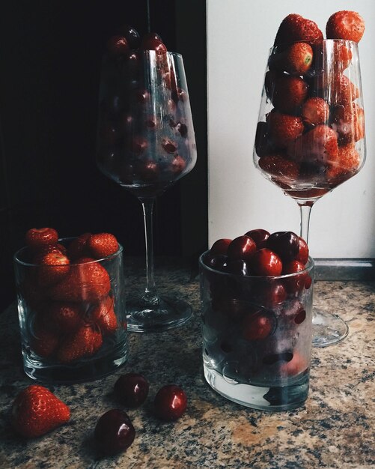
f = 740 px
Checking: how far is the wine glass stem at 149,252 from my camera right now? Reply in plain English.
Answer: 0.665 metres.
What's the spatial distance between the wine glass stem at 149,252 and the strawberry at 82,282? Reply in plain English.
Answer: They're about 0.165 metres apart.
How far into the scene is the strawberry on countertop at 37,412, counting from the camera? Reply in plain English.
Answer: Around 0.455 metres.
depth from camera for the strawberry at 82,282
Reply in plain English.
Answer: 0.506 metres or so.
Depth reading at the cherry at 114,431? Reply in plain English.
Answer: I'd estimate 0.442 metres.
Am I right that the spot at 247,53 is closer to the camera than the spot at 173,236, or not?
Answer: Yes
